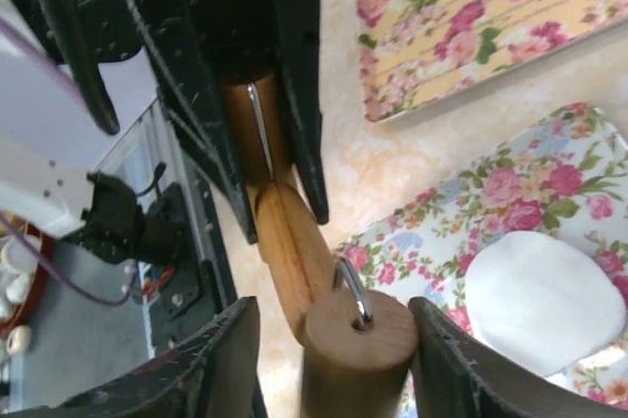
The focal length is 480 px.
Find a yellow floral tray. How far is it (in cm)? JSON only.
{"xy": [454, 29], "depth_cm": 45.8}
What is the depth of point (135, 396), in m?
0.074
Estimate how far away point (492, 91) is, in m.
0.419
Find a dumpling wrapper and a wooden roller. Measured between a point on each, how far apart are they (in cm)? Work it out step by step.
Dumpling wrapper: at (546, 305), depth: about 33.1 cm
Wooden roller: at (357, 354), depth: about 11.8 cm
Gap in the image plane: about 13.7 cm
Depth gap = 33.1 - 11.8 = 21.3 cm
Straight-line distance = sqrt(gap in the image plane^2 + depth gap^2) = sqrt(13.7^2 + 21.3^2) = 25.3 cm
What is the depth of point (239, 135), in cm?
20.5
